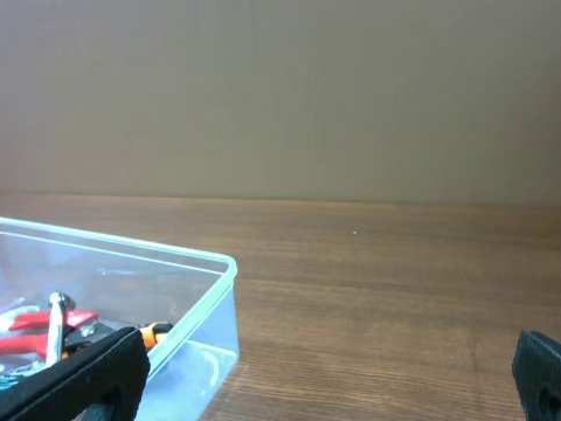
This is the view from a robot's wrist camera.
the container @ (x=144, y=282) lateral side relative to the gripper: left
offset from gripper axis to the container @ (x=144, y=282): 19 cm left; 15 cm down
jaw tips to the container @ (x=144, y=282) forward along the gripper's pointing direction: 24 cm
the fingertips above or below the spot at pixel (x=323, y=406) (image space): above
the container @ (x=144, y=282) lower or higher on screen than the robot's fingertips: higher
